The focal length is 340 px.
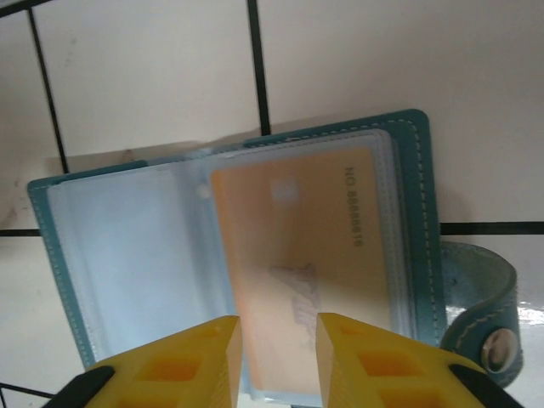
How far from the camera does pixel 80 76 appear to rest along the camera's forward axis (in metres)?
0.139

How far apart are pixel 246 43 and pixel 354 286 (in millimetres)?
88

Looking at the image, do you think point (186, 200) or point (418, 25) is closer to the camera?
point (418, 25)

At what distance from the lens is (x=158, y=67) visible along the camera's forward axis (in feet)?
0.414

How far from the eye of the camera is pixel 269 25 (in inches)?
4.29

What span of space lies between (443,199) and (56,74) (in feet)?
0.527

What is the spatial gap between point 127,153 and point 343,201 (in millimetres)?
92

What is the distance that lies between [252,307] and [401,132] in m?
0.077

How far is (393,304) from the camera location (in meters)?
0.105

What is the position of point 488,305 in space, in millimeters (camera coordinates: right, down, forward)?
(59, 27, 91)

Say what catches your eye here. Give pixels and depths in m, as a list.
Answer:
- stitched cover (416, 212): 0.100 m

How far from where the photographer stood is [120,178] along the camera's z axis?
0.126 m

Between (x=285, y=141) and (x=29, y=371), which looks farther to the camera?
(x=29, y=371)

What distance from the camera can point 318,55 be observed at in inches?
4.18

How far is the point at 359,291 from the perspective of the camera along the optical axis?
10.7 cm

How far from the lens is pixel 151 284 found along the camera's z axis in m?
0.131

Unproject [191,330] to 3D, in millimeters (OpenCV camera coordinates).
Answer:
(-19, 29, 79)

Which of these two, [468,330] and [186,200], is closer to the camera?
[468,330]
